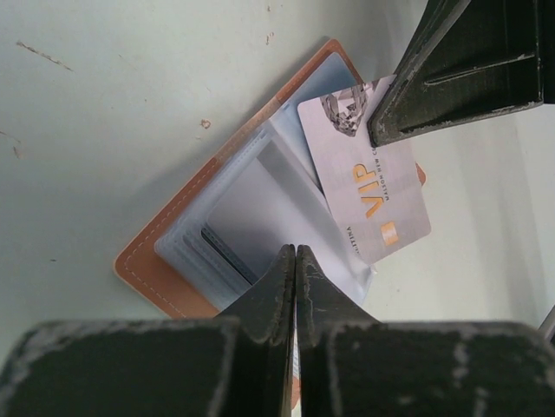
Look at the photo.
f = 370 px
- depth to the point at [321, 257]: 16.9 centimetres.
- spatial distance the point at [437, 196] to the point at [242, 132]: 16.3 centimetres.
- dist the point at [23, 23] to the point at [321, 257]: 13.7 centimetres.
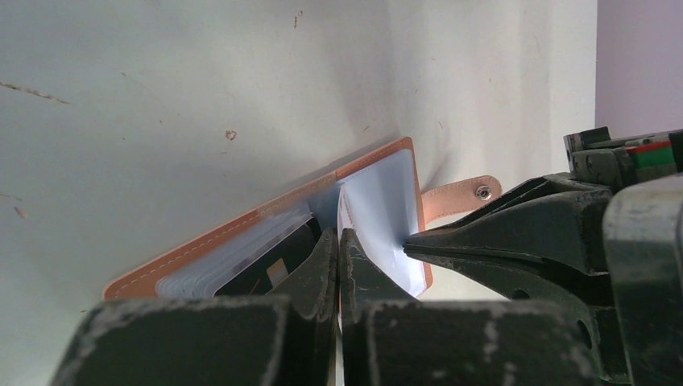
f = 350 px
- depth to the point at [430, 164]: 22.3 centimetres.
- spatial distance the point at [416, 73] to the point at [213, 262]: 15.4 centimetres.
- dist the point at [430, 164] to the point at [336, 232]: 11.1 centimetres.
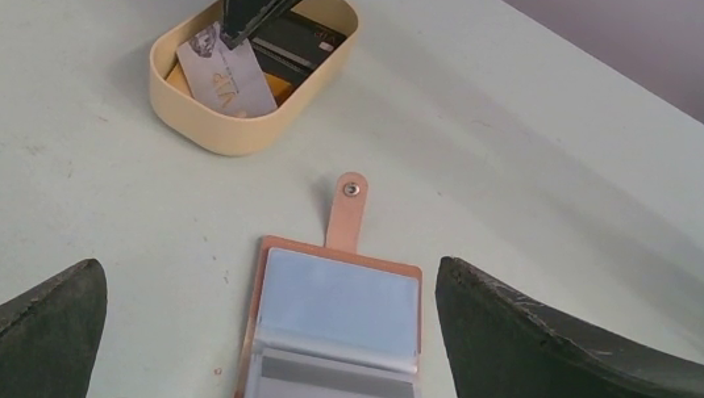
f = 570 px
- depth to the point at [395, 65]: 51.7 centimetres.
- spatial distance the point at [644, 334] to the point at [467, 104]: 22.5 centimetres.
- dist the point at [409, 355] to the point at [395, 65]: 27.9 centimetres.
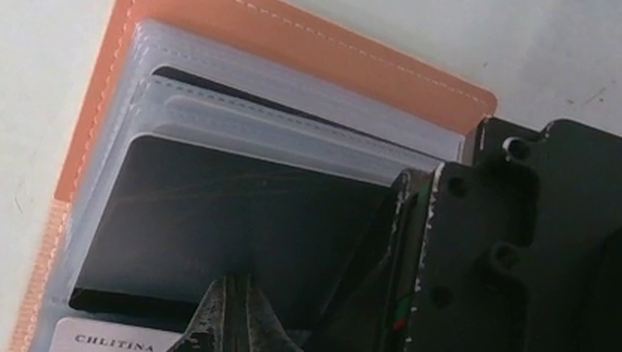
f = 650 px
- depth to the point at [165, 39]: 12.9 centimetres.
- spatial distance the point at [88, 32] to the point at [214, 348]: 7.4 centimetres.
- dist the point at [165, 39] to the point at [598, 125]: 14.1 centimetres.
